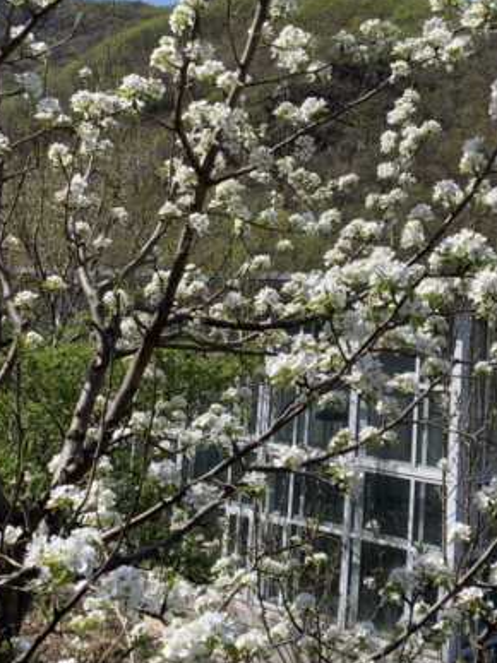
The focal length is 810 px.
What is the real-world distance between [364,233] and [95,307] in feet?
3.92

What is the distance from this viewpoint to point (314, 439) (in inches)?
334

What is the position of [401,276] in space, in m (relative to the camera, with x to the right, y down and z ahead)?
(0.40, -0.14, 2.09)

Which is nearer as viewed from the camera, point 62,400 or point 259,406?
point 62,400

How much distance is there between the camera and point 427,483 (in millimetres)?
7493

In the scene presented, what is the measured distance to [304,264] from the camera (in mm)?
10615

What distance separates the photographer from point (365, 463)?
7.84 m

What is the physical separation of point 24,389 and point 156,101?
338 cm

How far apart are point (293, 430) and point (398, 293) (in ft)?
20.7

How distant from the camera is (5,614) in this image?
3.07 metres

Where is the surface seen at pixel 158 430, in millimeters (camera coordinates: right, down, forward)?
(-384, 422, 3620)

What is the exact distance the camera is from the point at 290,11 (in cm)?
310

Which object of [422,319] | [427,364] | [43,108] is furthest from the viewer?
[43,108]

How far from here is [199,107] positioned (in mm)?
2704

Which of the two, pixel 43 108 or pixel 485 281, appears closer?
pixel 485 281

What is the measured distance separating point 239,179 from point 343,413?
4429mm

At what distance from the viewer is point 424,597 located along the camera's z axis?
3.16 m

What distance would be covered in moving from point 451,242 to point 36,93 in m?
1.56

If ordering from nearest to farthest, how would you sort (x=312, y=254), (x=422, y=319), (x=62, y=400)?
(x=422, y=319), (x=62, y=400), (x=312, y=254)

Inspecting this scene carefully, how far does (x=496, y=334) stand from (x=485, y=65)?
2728cm

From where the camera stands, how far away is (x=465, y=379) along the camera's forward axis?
6642mm

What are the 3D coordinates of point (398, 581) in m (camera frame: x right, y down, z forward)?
(0.53, 0.88, 2.94)

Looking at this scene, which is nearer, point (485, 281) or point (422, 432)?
point (485, 281)
